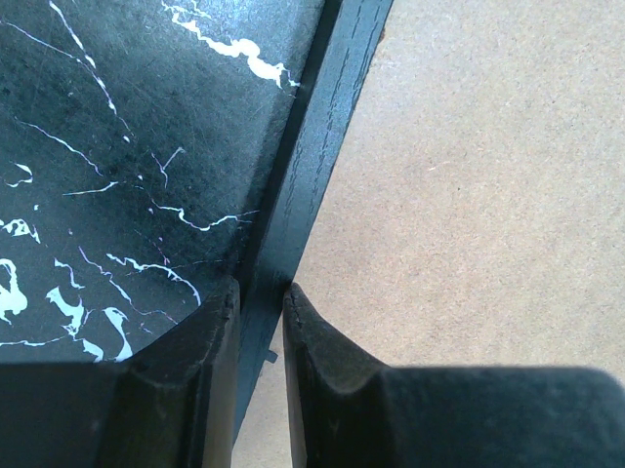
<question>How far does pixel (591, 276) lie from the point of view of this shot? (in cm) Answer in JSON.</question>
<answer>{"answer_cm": 20.4}</answer>
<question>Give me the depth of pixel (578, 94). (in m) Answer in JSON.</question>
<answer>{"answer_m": 0.170}</answer>
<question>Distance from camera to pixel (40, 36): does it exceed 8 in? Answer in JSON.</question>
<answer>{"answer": false}</answer>
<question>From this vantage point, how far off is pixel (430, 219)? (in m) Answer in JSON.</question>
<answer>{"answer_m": 0.168}</answer>
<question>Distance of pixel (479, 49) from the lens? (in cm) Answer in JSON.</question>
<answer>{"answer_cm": 15.2}</answer>
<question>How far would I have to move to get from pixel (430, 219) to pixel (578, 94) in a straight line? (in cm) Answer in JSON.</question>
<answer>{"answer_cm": 7.3}</answer>
